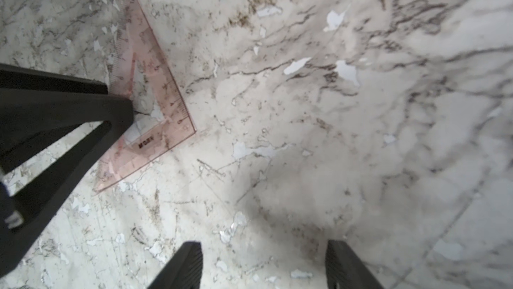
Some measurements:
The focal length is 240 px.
Query: how much further does the gripper need to advance to be level with the thin ruler
Result: roughly 2.7in
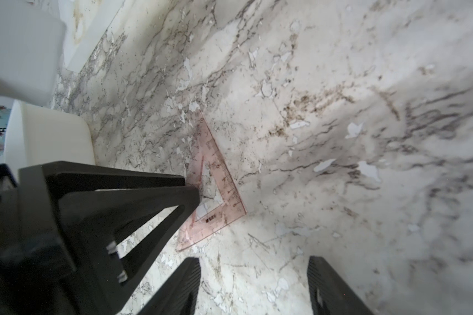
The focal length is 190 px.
Query: how much further does the gripper need to advance to be level with the thin ruler
Result: roughly 2.1in
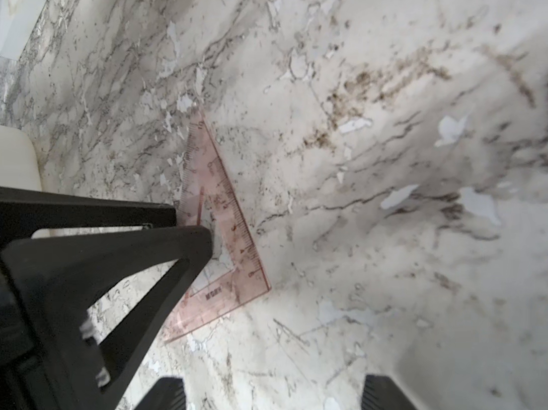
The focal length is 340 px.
Query: how much further does the gripper need to advance to be level with the thin ruler
Result: roughly 2.3in
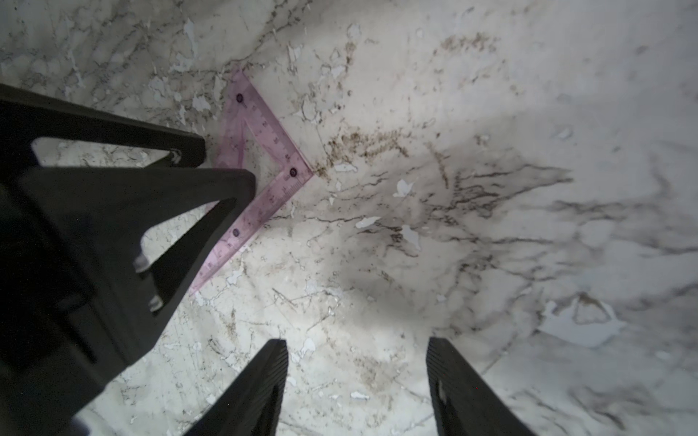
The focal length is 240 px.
Query: how much further does the gripper need to advance to be level with the red ruler
Result: roughly 2.8in
